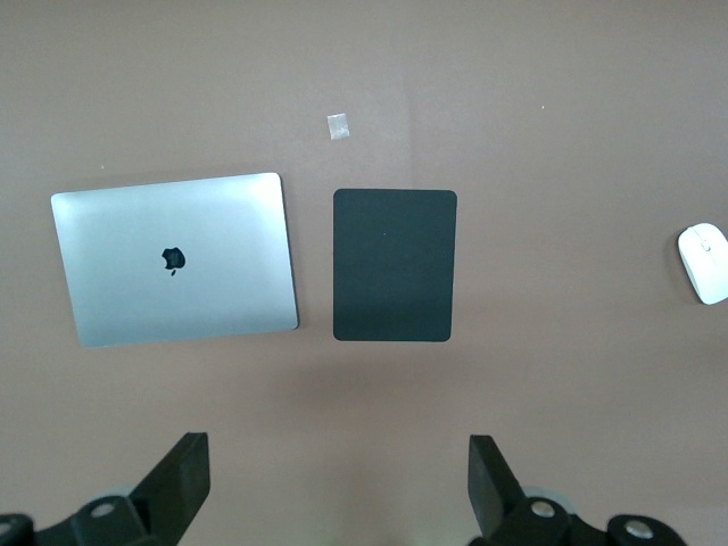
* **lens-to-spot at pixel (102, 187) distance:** 0.582 metres
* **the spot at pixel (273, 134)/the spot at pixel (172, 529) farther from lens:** the spot at pixel (273, 134)
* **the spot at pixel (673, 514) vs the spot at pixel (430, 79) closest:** the spot at pixel (430, 79)
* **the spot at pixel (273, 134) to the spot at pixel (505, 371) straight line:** 0.455 metres
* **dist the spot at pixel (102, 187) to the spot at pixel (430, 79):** 0.454 metres
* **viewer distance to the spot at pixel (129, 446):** 0.643 metres
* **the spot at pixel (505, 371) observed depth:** 0.627 metres
